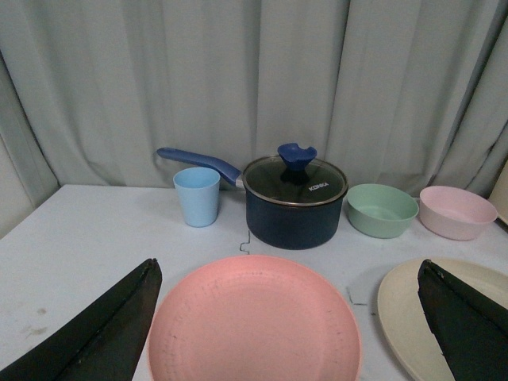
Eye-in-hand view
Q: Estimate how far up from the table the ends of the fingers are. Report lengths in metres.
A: Roughly 0.269 metres.
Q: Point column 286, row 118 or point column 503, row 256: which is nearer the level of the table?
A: Point column 503, row 256.
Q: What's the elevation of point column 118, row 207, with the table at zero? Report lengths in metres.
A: Roughly 0.000 metres.
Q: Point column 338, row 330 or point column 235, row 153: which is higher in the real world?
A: Point column 235, row 153.
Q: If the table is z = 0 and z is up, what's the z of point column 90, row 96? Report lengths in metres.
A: Roughly 0.197 metres.
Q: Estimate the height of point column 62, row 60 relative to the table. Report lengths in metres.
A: Roughly 0.254 metres.
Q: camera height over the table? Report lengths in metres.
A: Roughly 0.341 metres.
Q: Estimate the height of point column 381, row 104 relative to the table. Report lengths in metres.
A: Roughly 0.198 metres.
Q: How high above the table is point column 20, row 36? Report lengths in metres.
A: Roughly 0.289 metres.
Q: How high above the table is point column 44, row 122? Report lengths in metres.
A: Roughly 0.150 metres.
